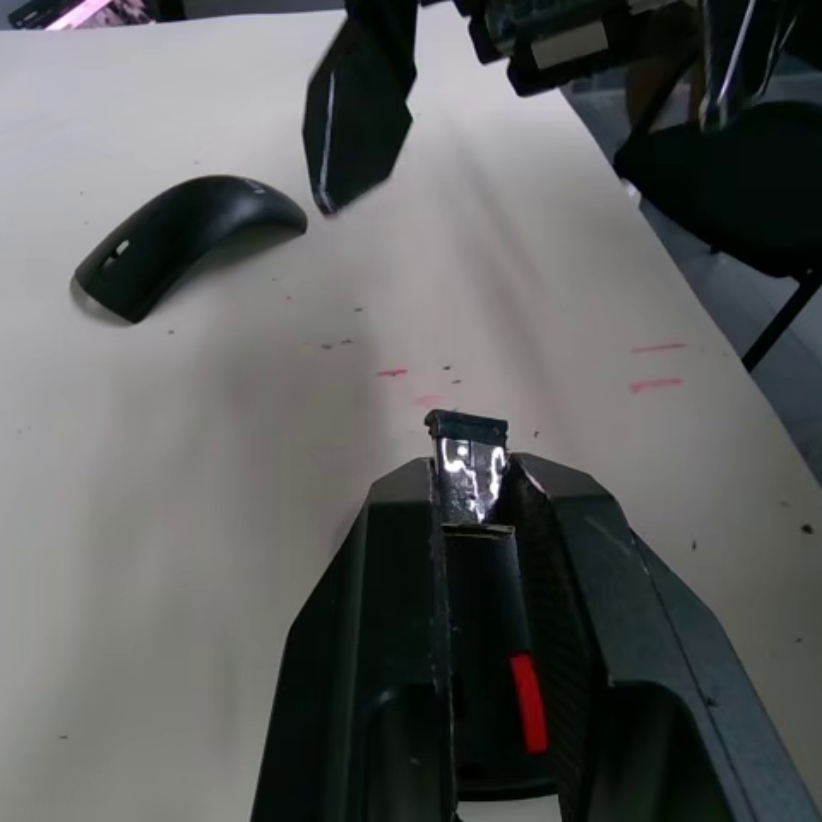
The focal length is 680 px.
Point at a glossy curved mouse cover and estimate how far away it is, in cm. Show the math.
Position in the image: (187, 240)
Edge pixels: (84, 292), (274, 190)
Size in the image = √((274 - 84)² + (292 - 190)²) = 216 px
True size ≈ 10.4 cm
Distance from the camera = focal length × true size / size in the image = 680 × 10.4 / 216 = 32.7 cm
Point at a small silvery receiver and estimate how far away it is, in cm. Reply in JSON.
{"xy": [468, 464], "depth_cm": 10.2}
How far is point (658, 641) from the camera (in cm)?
6.4
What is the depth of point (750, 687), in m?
0.061
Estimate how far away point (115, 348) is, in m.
0.284
